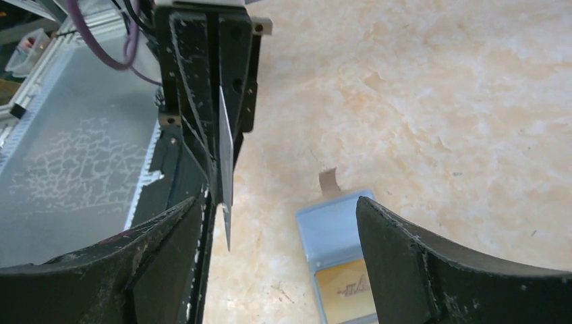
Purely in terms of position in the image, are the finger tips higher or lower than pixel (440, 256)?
higher

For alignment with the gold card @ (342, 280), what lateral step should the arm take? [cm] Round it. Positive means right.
6

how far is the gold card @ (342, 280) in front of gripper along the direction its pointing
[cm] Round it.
2

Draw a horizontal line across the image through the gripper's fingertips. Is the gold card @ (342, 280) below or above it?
below

